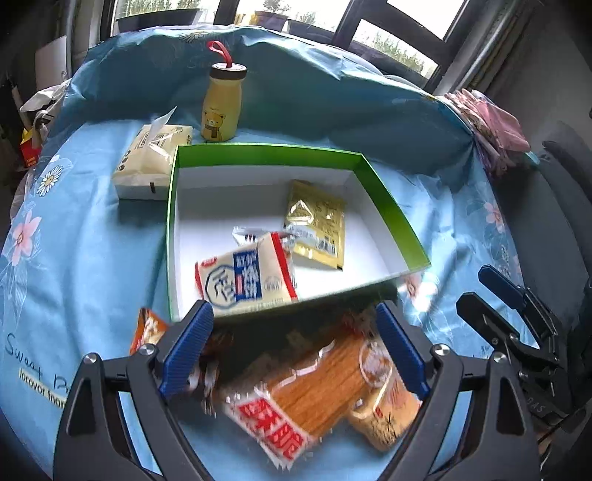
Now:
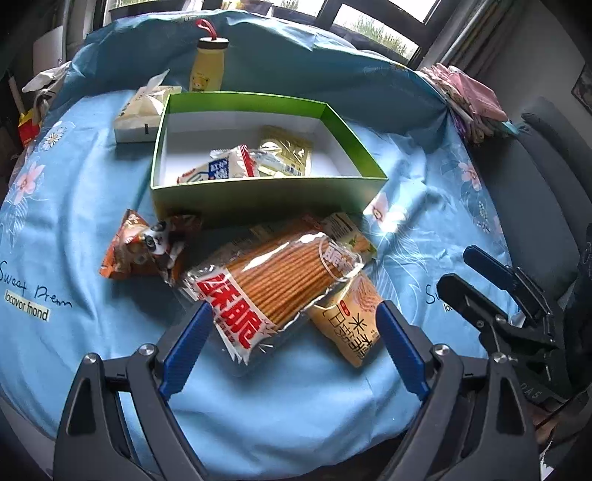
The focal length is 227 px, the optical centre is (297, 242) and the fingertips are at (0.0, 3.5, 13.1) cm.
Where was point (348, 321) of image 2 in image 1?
[380, 423]
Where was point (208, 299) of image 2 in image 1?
[251, 423]
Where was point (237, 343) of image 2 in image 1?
[281, 456]
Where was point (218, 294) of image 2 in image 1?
[260, 419]
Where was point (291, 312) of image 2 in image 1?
[330, 423]
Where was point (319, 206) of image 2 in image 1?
[357, 297]
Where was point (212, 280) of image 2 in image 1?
[253, 405]
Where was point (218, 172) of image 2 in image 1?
[246, 270]
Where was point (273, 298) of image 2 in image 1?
[315, 418]
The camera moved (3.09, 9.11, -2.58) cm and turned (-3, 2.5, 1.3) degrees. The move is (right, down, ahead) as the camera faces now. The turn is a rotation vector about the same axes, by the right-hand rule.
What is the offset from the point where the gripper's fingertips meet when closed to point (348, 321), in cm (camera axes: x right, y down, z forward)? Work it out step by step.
Match in image 1: (380, 423)
Lens distortion: too large to triangulate
Depth by eye ≈ 19.2 cm
Right of the camera ≈ 4.6 cm
Down from the camera ≈ 7.2 cm
Offset = (right, down, depth) - fingertips = (4.6, 7.2, 19.2) - (0.0, 3.5, 13.1) = (4.6, 3.7, 6.1) cm
Is that point where the fingertips would close? no
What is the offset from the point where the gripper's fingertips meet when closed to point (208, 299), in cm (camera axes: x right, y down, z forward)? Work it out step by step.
Match in image 1: (251, 423)
Lens distortion: too large to triangulate
Depth by eye ≈ 16.5 cm
Right of the camera ≈ -7.0 cm
Down from the camera ≈ 4.5 cm
Offset = (right, down, depth) - fingertips = (-7.0, 4.5, 16.5) - (0.0, 3.5, 13.1) = (-7.0, 1.0, 3.4) cm
Is that point where the fingertips would close? no
